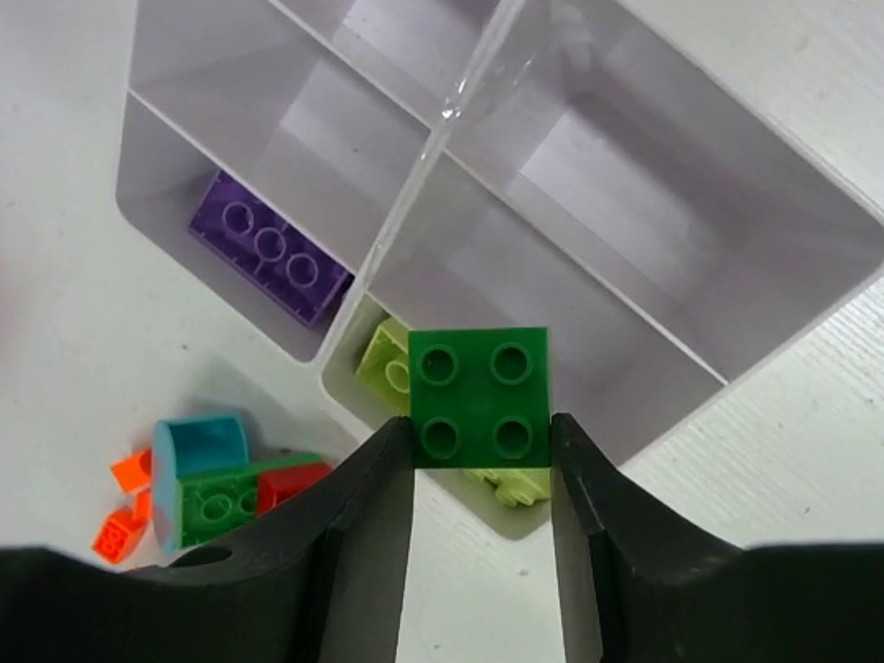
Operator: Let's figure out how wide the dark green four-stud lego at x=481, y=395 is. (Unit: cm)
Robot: 3.0 centimetres
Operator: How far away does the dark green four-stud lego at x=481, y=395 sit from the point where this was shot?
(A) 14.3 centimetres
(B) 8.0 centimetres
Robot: (A) 14.3 centimetres
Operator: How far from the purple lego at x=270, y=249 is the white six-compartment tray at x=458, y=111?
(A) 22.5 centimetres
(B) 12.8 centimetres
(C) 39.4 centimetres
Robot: (B) 12.8 centimetres
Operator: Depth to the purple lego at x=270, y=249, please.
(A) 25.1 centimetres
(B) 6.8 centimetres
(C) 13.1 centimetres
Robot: (A) 25.1 centimetres
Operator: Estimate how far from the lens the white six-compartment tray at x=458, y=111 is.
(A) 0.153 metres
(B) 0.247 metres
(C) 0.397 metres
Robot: (A) 0.153 metres
